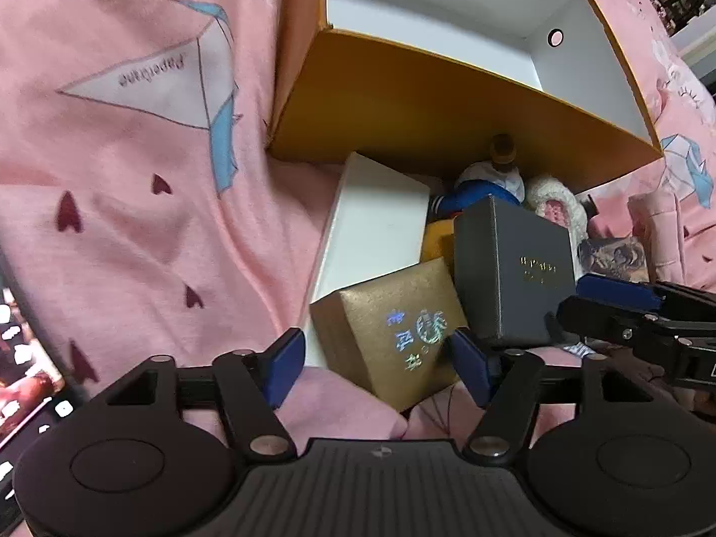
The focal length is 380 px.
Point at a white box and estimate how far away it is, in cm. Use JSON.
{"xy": [380, 219], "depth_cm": 22.4}
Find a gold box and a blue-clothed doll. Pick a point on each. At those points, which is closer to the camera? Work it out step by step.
Gold box: at (393, 328), depth ≈ 15.5 cm
Blue-clothed doll: at (485, 183), depth ≈ 24.0 cm
Depths: 15.5 < 24.0
Closer to the camera: gold box
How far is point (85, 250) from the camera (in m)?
0.095
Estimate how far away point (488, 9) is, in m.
0.347
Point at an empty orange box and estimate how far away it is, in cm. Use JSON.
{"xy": [428, 113], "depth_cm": 19.4}
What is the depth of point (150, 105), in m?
0.146
